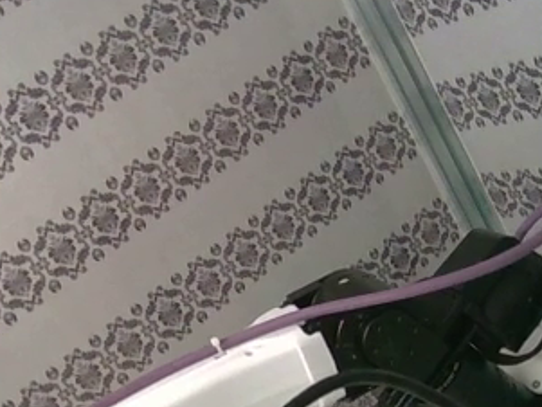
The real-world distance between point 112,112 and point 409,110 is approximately 38.7 centimetres.
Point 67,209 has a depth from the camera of 77.0 centimetres.
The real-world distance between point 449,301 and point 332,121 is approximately 50.0 centimetres.
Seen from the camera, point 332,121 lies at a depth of 91.8 centimetres.
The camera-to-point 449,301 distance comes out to 44.7 centimetres.
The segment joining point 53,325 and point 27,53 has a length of 29.3 centimetres.
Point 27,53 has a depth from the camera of 75.4 centimetres.
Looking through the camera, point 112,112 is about 79.4 centimetres away.
